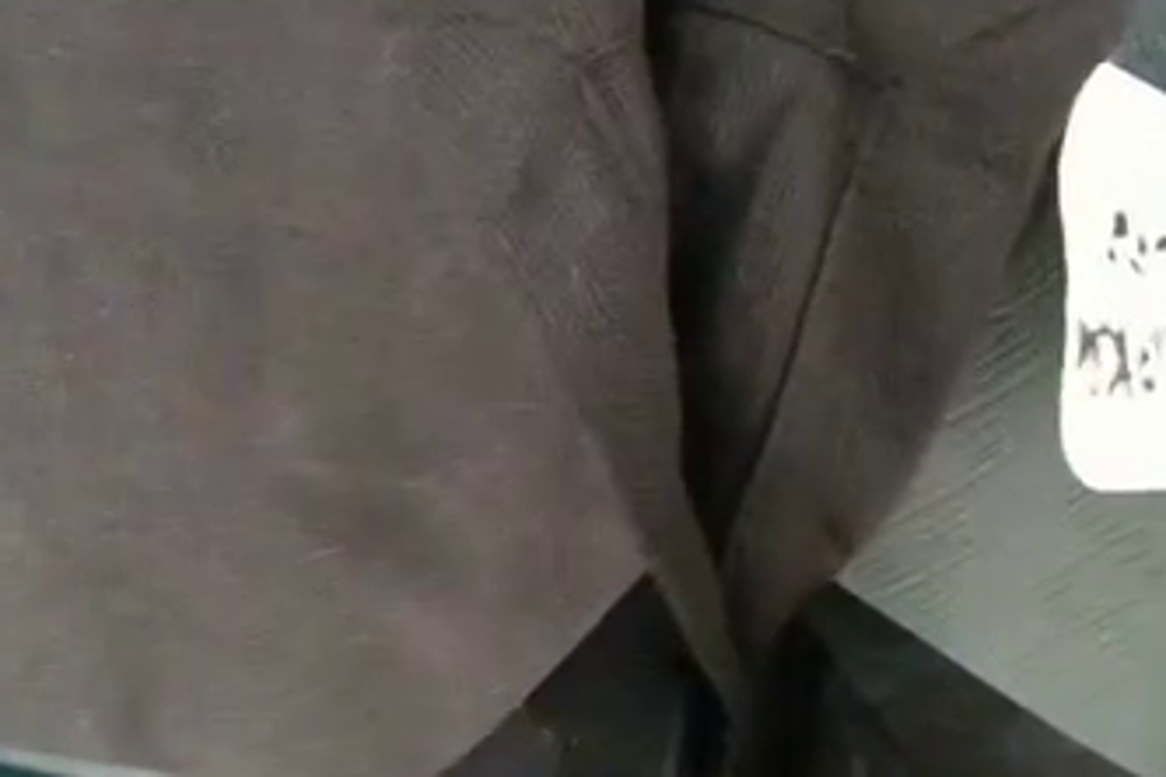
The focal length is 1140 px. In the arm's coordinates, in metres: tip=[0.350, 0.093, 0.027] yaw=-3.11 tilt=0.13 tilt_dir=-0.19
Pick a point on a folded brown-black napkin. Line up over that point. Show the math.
Folded brown-black napkin: pixel (180, 309)
Going straight down, the gripper lands at: (756, 511)
Gap right in the picture ≈ -0.069 m
Gap up in the picture ≈ 0.023 m
Picture right, in the arm's axes = (cos(yaw), sin(yaw)) = (cos(-3.11), sin(-3.11)) = (-1.000, -0.032)
Picture up, in the arm's axes = (-sin(yaw), cos(yaw)) = (0.032, -1.000)
Move = gap right × picture right + gap up × picture up = -0.069 × (-1.000, -0.032) + 0.023 × (0.032, -1.000) = (0.070, -0.021) m
New position = tip + move = (0.350, 0.093) + (0.070, -0.021) = (0.420, 0.072) m
Length of the move = √(0.070² + (-0.021)²) = 0.073 m
Lined up before the move (within 0.02 m)? 0.073 ≥ 0.02, so no
